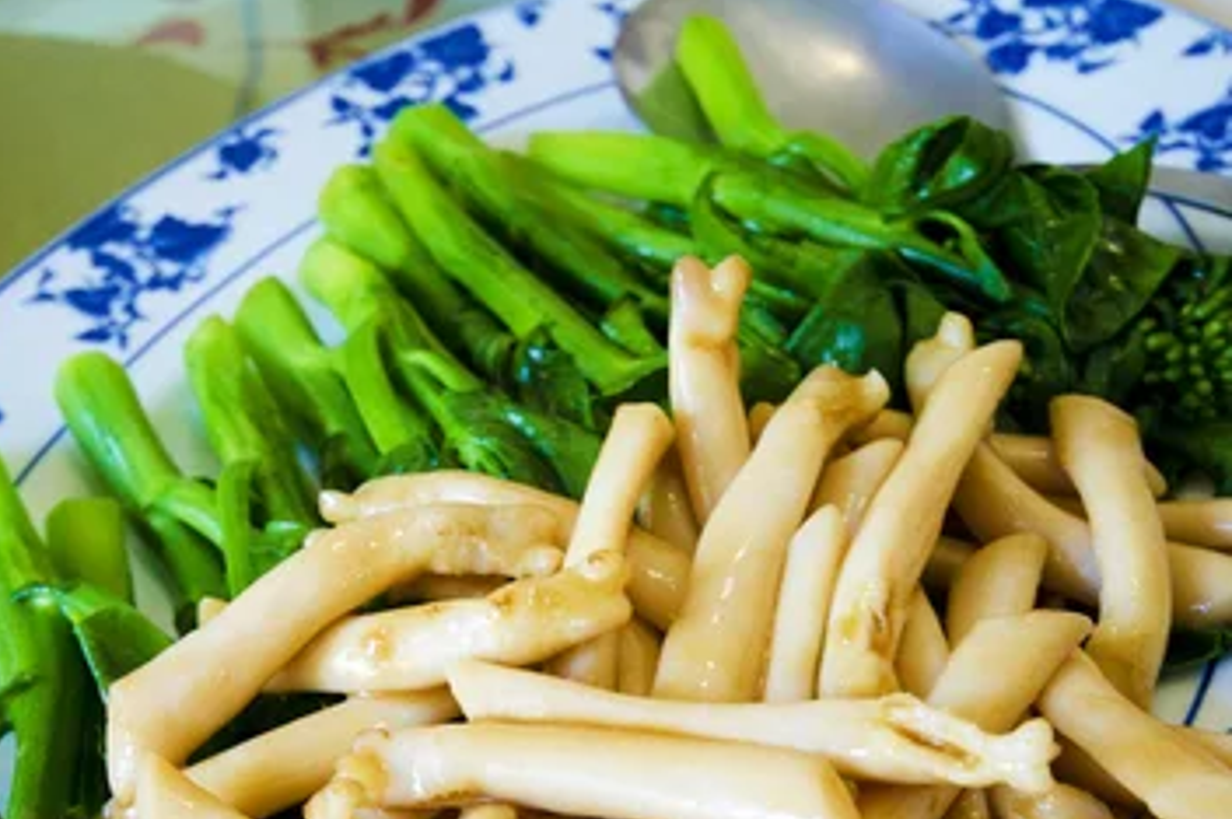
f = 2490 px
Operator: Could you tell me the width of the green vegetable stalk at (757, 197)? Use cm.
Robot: 1.4 centimetres
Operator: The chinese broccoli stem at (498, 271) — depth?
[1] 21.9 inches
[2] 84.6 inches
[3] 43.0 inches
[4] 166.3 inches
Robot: 1
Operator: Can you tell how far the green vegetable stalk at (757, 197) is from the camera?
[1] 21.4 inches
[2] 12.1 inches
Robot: 1
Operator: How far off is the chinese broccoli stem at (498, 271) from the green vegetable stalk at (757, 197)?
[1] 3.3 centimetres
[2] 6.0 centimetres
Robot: 2
